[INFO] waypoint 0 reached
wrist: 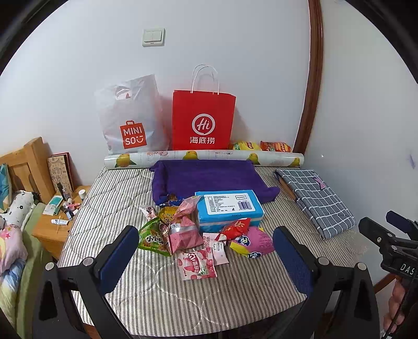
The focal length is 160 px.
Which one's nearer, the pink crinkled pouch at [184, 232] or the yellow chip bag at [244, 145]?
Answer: The pink crinkled pouch
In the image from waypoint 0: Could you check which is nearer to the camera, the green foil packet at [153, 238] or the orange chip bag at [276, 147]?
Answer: The green foil packet
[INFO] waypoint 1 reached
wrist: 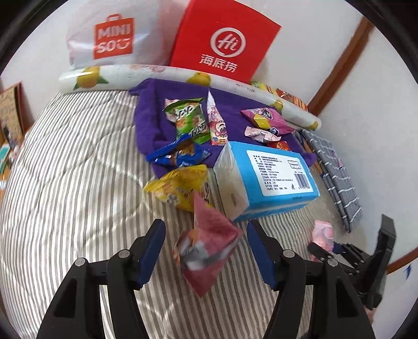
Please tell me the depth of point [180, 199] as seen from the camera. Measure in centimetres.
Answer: 16.1 cm
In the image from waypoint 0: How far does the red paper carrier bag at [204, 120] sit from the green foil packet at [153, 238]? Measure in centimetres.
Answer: 43.8 cm
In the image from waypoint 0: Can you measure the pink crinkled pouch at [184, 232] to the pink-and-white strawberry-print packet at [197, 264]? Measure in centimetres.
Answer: 7.0 cm
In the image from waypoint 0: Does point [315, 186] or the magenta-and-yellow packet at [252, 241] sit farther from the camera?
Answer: Point [315, 186]
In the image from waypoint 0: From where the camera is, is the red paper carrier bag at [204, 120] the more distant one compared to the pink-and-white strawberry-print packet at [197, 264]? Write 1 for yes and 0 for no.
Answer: 1
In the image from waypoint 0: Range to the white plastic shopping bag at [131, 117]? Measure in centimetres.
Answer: 46.9 cm
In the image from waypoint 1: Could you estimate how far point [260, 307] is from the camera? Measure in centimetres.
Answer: 14.4 cm
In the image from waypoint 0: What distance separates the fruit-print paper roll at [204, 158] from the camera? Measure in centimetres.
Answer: 58.3 cm
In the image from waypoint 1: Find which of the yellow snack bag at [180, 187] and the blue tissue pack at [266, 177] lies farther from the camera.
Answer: The blue tissue pack
